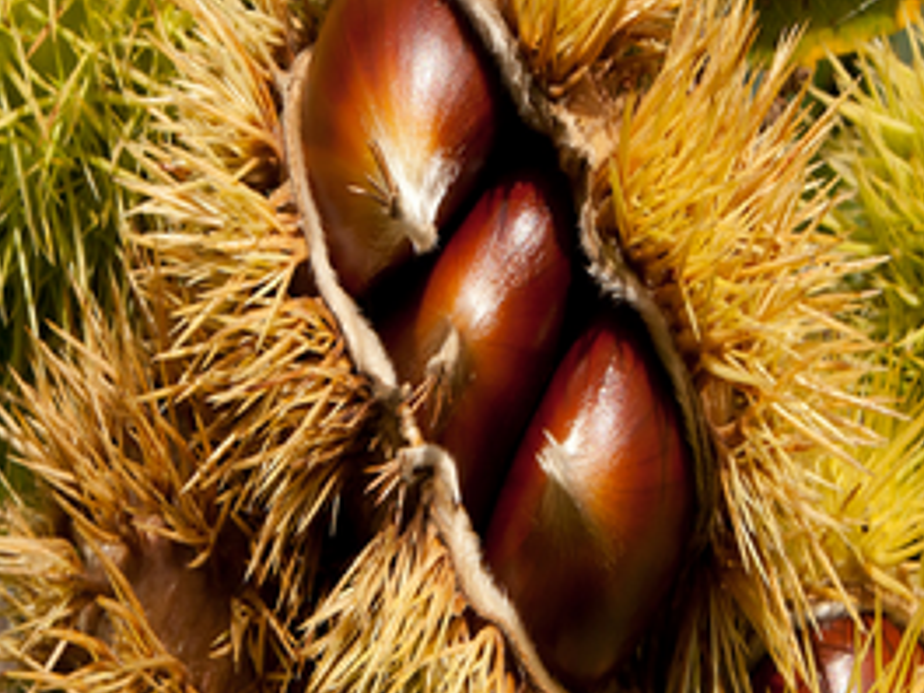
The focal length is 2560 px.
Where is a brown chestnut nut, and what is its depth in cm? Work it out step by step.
Position in the image: (596, 505)
Edge pixels: (568, 684), (624, 309)
Apparent span = sqrt((624 - 568)^2 + (684 - 309)^2) = 379 px
Actual span ≈ 2.8 cm
Depth = focal length * actual span / apparent span = 2560 * 2.8 / 379 = 18.9 cm
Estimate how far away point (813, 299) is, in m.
0.192
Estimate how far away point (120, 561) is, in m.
0.195
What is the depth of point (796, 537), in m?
0.194
